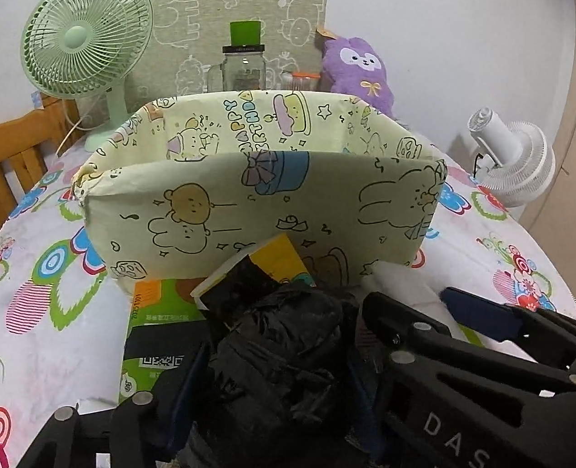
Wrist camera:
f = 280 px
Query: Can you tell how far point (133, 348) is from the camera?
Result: 11.1 centimeters
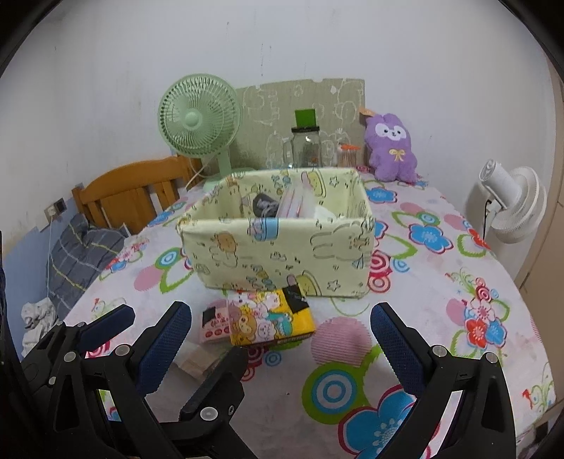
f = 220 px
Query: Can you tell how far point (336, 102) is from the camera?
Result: 53.1 centimeters
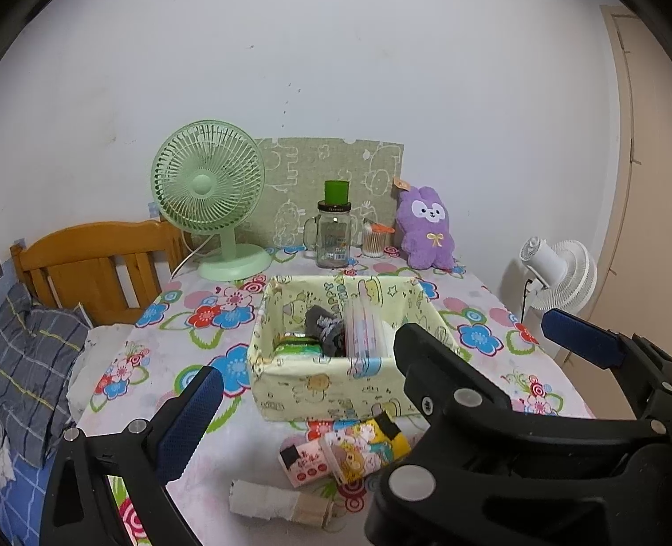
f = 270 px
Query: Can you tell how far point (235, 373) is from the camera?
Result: 31.4 centimeters
